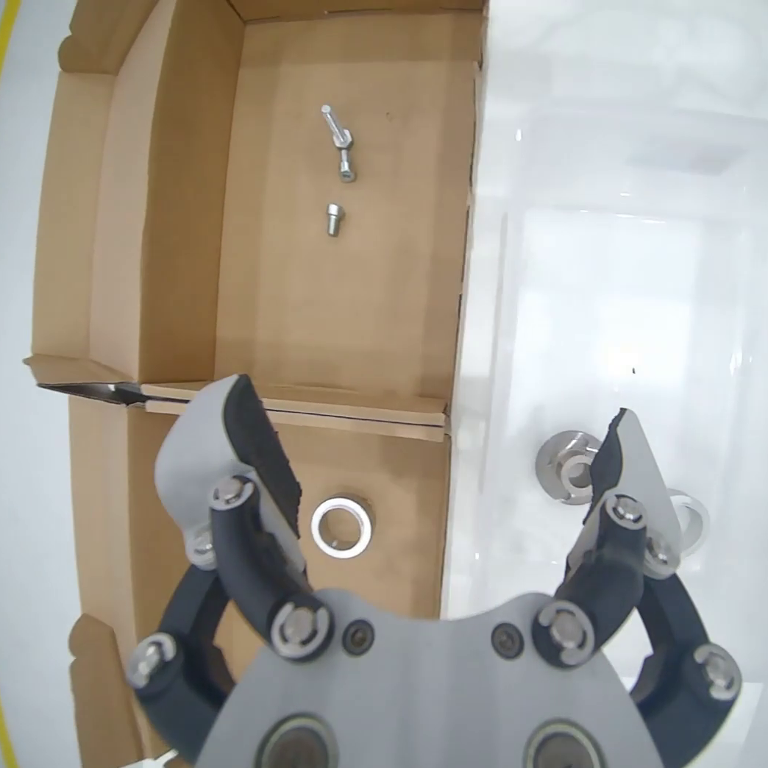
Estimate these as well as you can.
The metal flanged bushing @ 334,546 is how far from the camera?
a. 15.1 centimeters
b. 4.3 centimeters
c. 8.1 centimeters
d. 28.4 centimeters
d. 28.4 centimeters
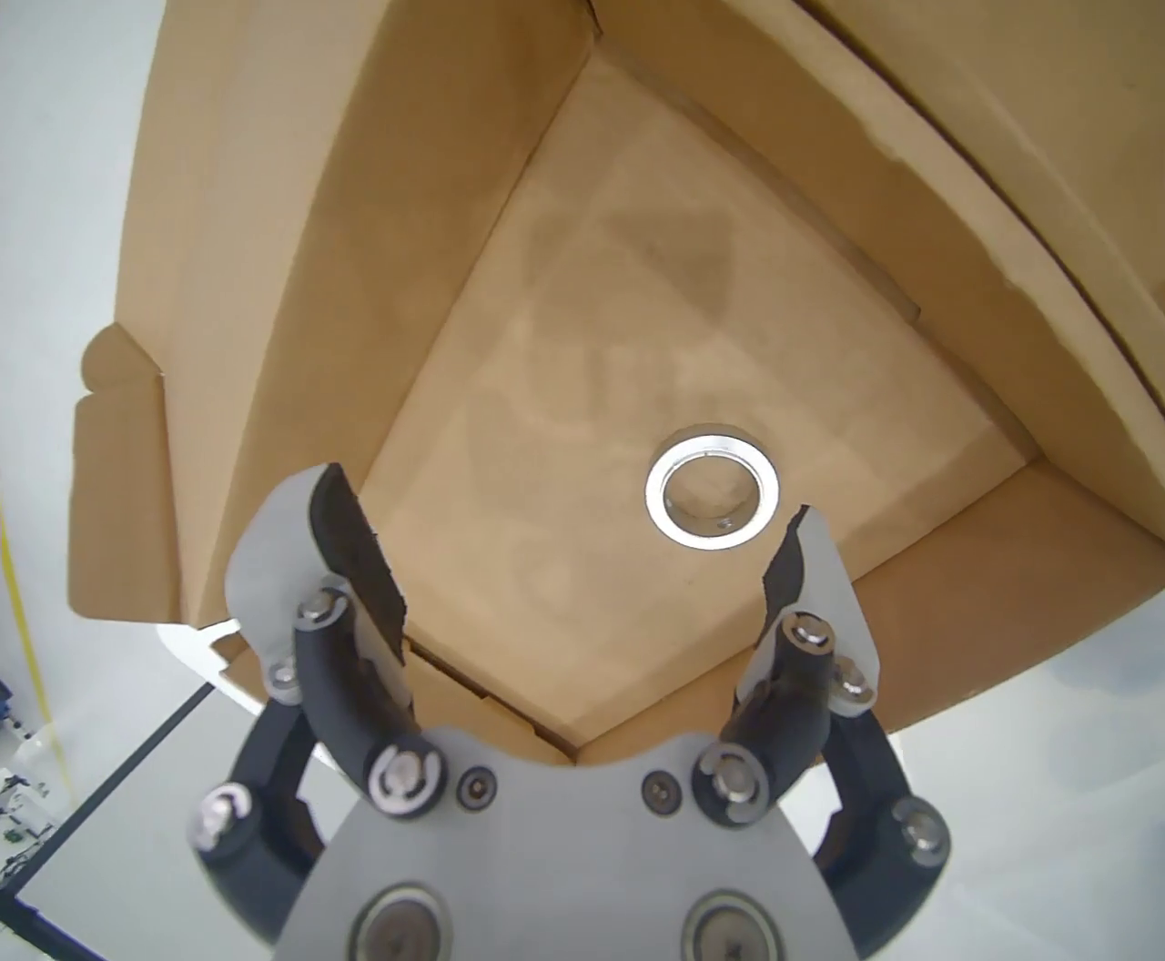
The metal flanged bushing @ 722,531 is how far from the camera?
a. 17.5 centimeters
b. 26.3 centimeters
a. 17.5 centimeters
